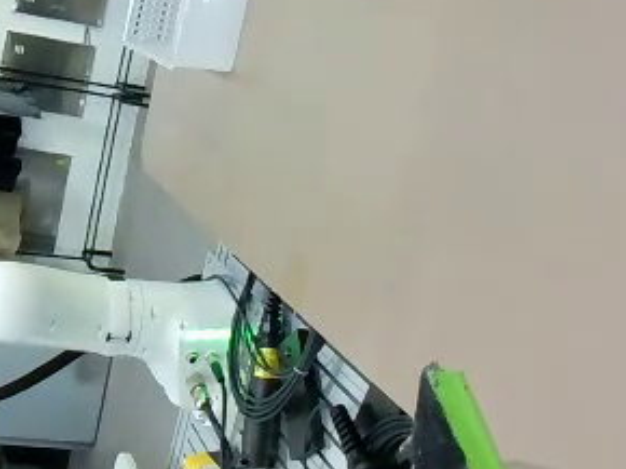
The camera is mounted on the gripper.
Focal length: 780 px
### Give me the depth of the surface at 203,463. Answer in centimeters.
104.8 cm.

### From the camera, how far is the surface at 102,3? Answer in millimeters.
3967 mm.

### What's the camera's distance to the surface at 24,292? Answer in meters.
0.943 m.

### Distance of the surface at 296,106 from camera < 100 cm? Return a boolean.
True

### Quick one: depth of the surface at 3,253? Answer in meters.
3.812 m.

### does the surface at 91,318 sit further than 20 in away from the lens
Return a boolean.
True

